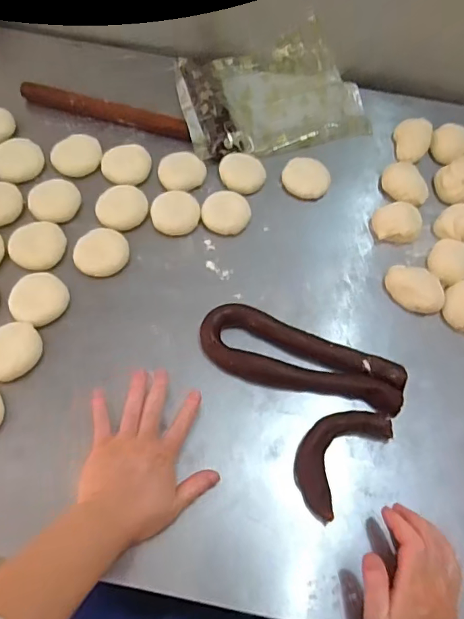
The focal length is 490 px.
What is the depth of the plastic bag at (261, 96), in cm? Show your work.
Endpoints: (190, 138), (356, 85)
Physical size ≈ 27.6 cm
Size in pixels = √((356 − 190)² + (138 − 85)²) = 174 px
Distance = focal length × physical size / size in pixels = 490 × 27.6 / 174 = 77.7 cm
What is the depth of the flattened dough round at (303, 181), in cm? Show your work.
Endpoints: (280, 178), (331, 178)
Physical size ≈ 7.3 cm
Size in pixels = 331 − 280 = 51 px
Distance = focal length × physical size / size in pixels = 490 × 7.3 / 51 = 70.1 cm
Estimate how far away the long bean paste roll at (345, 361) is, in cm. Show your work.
Endpoints: (200, 325), (402, 404)
Physical size ≈ 25.6 cm
Size in pixels = √((402 − 200)² + (404 − 325)²) = 217 px
Distance = focal length × physical size / size in pixels = 490 × 25.6 / 217 = 57.8 cm
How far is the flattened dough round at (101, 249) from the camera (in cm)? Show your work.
Endpoints: (72, 253), (130, 252)
Physical size ≈ 7.4 cm
Size in pixels = √((130 − 72)² + (253 − 252)²) = 58 px
Distance = focal length × physical size / size in pixels = 490 × 7.4 / 58 = 62.5 cm
